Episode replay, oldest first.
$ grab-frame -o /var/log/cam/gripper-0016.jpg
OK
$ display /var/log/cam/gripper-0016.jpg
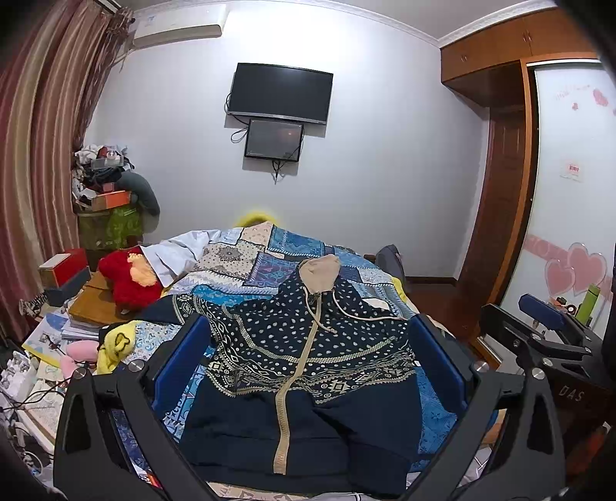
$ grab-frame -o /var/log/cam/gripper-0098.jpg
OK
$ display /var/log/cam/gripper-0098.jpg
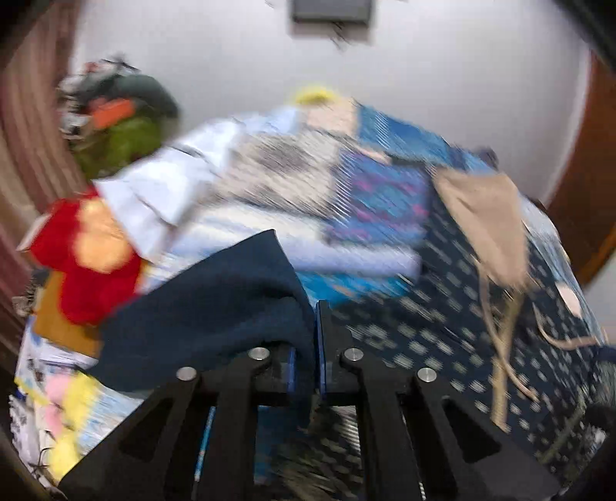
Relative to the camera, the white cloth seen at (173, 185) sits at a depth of 38cm.
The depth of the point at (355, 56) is 94cm.
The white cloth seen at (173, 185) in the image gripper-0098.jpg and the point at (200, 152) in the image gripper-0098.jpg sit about 14cm from each other.
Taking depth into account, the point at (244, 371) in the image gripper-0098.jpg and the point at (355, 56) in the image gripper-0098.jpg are 140cm apart.
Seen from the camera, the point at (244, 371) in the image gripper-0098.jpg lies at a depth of 7cm.
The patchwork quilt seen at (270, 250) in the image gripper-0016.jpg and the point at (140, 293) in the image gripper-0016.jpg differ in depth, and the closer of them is the point at (140, 293) in the image gripper-0016.jpg.
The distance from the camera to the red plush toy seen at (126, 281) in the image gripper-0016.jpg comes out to 58cm.
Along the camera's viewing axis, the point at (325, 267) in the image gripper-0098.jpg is 28cm out.
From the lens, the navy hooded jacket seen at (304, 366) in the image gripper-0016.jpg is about 44cm away.
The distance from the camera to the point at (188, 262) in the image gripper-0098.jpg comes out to 27cm.
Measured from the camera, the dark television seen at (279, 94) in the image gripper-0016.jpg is 149cm away.
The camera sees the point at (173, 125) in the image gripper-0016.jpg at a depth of 148cm.
